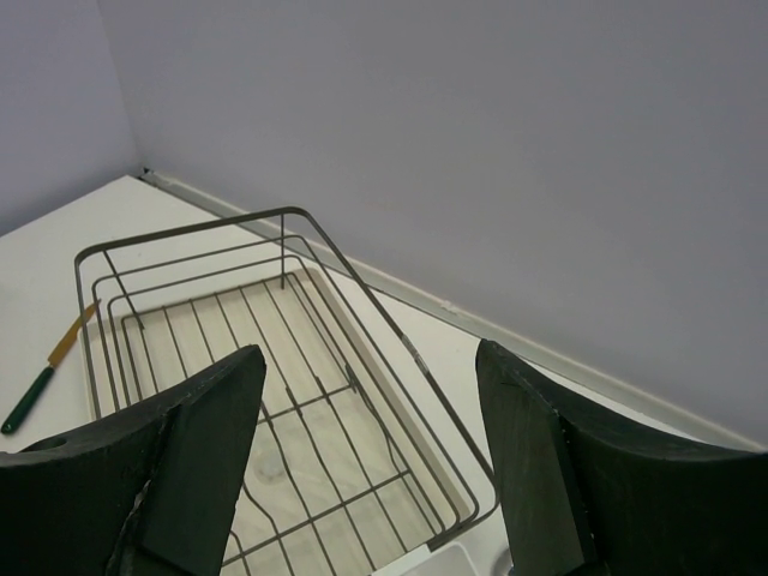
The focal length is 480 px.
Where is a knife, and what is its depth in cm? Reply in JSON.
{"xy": [28, 401], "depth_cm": 49.1}
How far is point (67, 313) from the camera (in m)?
0.586
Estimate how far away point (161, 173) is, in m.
0.846
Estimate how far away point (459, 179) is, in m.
0.565
